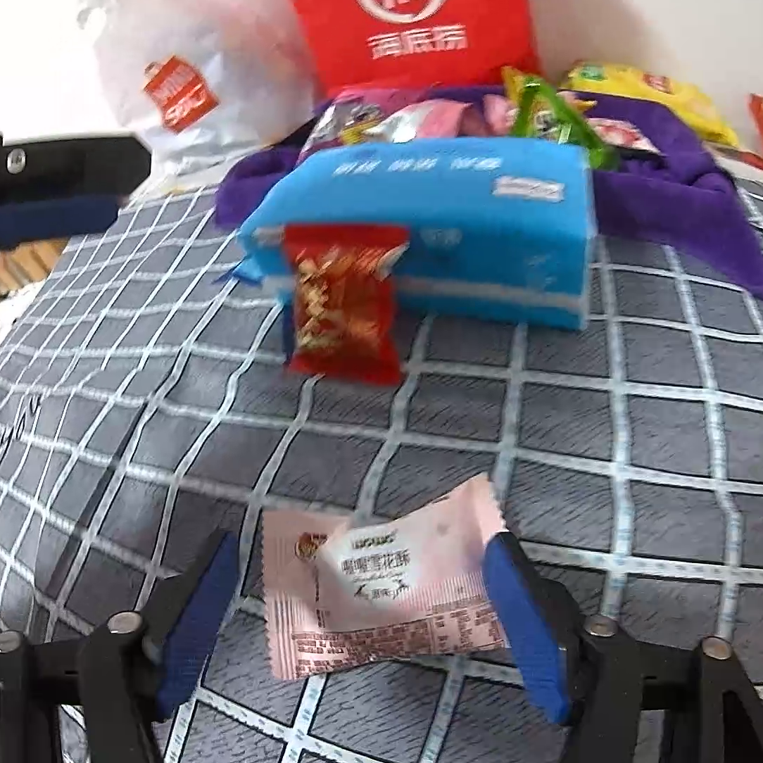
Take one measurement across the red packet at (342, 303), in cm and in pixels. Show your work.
Physical span: about 4.2 cm
Edges: (293, 301), (395, 306)
Span in pixels = sqrt((395 - 293)^2 + (306 - 301)^2) = 102 px
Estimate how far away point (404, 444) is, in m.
0.158
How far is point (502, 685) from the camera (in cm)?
10.4
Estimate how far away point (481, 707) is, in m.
0.103
